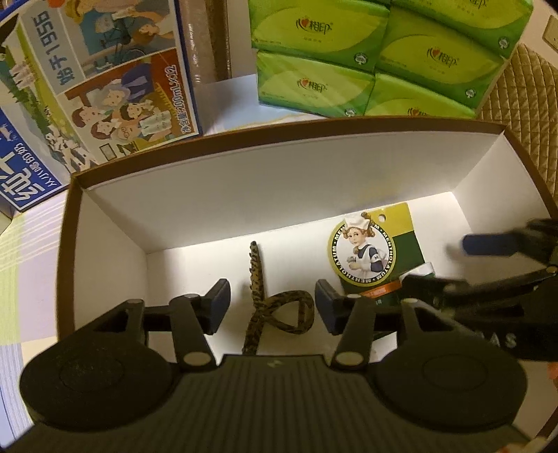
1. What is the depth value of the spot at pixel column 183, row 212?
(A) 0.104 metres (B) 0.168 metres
(B) 0.168 metres
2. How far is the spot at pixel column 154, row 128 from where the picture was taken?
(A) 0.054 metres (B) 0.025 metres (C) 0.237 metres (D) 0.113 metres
(C) 0.237 metres
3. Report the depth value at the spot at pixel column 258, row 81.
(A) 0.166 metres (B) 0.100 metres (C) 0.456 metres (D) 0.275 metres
(D) 0.275 metres
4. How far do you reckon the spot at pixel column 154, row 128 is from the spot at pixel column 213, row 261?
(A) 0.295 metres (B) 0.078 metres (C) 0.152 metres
(C) 0.152 metres
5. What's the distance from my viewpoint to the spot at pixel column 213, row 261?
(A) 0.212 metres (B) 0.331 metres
(A) 0.212 metres
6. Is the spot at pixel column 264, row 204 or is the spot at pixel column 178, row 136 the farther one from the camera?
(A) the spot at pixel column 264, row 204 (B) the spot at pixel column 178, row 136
(B) the spot at pixel column 178, row 136
